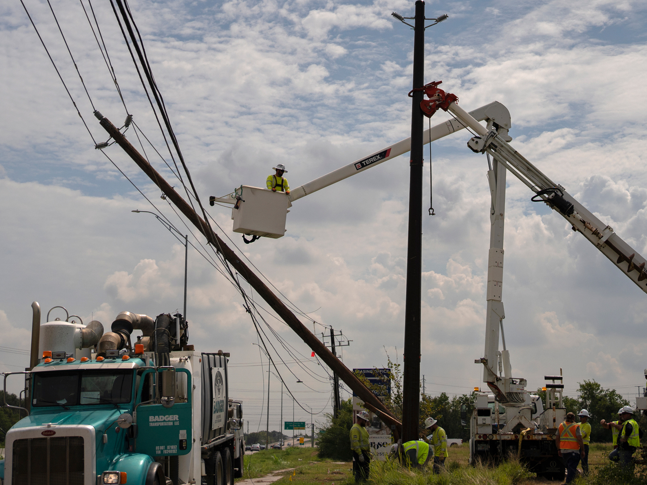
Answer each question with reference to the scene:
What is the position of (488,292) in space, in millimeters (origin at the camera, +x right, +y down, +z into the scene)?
(4016, 1223, 19607)

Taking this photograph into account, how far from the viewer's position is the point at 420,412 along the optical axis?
38.8 metres

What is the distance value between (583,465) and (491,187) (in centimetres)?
689

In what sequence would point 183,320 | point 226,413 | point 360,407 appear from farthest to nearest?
point 360,407 > point 226,413 > point 183,320

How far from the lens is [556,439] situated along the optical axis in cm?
1938

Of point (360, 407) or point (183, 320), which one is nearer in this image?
point (183, 320)

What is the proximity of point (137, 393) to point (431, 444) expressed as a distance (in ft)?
28.6

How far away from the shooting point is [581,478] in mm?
14693

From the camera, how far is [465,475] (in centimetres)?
1440

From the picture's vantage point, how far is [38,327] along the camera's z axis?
14.6 meters

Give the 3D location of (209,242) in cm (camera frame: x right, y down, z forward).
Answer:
(-239, -2, 1754)

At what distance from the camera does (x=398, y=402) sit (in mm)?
33720

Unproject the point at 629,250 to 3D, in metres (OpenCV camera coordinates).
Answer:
(7.13, 0.20, 18.47)

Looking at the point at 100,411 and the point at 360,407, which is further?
the point at 360,407

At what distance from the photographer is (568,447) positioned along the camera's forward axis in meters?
15.5

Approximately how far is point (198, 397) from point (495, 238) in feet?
28.2

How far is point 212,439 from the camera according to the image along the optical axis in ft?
53.2

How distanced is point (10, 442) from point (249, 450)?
2492 inches

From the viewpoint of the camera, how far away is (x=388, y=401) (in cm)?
3281

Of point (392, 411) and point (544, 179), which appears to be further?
point (392, 411)

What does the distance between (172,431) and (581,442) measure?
775 centimetres

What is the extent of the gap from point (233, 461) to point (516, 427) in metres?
6.71

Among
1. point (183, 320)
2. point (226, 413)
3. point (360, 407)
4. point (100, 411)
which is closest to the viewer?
point (100, 411)
